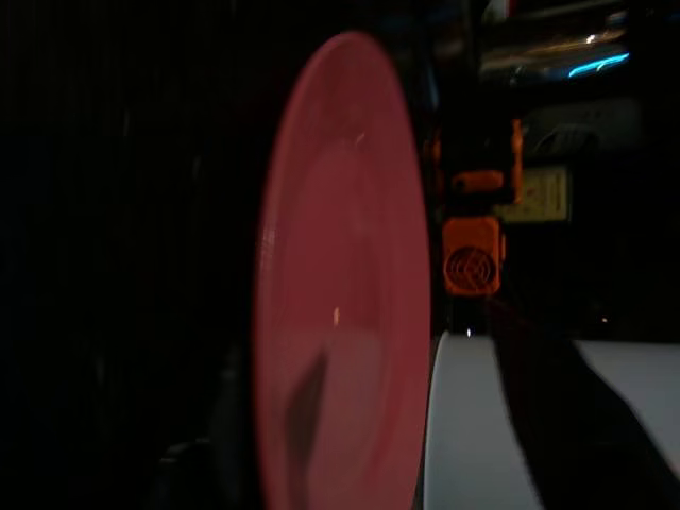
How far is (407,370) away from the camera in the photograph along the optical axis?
24.7 centimetres

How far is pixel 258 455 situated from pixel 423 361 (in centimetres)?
18.5

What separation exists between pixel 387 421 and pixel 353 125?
0.502ft

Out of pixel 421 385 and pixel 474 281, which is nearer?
pixel 421 385

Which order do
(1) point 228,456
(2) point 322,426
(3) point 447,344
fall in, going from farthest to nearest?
(3) point 447,344, (2) point 322,426, (1) point 228,456

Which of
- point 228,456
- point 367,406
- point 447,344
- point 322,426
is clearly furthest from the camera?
point 447,344

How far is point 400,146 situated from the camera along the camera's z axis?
23.2 centimetres

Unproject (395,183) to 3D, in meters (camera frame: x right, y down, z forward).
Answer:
(0.032, -0.037, 0.242)

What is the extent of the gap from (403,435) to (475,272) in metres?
0.29

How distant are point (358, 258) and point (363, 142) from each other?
2.15 inches

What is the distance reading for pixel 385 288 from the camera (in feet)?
0.80

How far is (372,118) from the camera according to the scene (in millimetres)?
203

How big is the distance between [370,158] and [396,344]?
10.9 centimetres

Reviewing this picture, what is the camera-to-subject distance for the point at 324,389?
0.527 feet

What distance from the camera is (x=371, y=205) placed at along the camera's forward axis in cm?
22.2

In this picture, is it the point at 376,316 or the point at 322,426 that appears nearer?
the point at 322,426

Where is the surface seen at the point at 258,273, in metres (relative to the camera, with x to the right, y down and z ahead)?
(-0.017, 0.005, 0.090)

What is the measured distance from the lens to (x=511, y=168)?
49.2 cm

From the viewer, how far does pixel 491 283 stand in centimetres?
47.6

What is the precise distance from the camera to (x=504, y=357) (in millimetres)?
91

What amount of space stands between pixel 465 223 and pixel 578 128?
182 mm

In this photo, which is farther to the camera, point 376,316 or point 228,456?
point 376,316

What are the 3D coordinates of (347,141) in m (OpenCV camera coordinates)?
(0.004, -0.047, 0.187)
